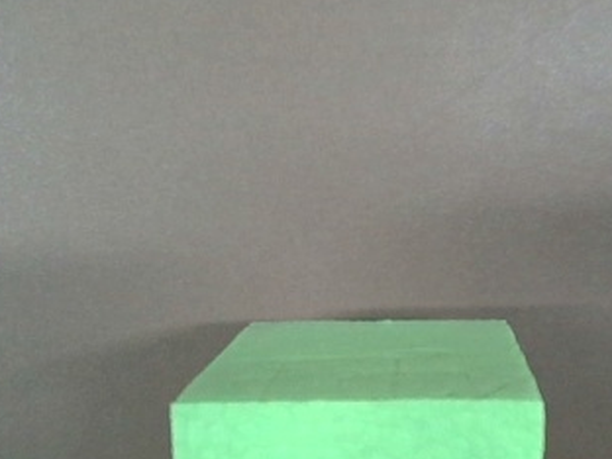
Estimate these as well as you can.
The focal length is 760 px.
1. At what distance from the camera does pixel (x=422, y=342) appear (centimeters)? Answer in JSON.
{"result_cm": 16.1}
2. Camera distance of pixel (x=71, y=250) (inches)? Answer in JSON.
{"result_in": 8.4}
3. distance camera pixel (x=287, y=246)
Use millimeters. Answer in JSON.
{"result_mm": 214}
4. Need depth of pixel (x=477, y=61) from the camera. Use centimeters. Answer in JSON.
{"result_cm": 21.1}
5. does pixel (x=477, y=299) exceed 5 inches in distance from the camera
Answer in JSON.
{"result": true}
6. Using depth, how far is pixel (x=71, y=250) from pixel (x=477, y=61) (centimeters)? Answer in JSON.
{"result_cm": 12.2}
